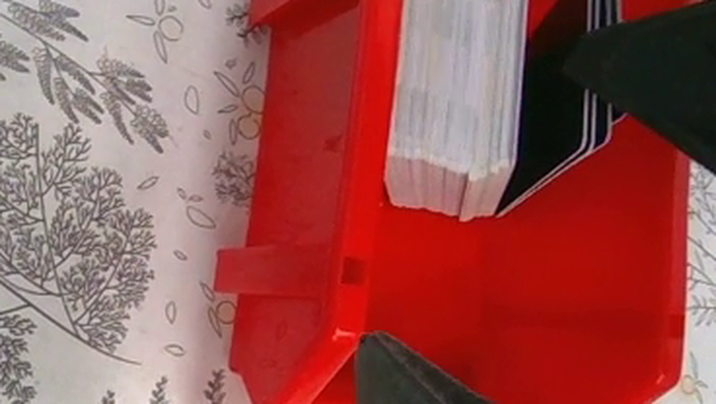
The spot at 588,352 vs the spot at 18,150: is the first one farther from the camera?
yes
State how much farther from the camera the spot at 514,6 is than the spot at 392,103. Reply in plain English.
I'd say 1.4 inches.
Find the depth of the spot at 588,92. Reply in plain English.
It's 9.6 inches away.
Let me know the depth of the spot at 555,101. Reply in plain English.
The depth is 10.0 inches.
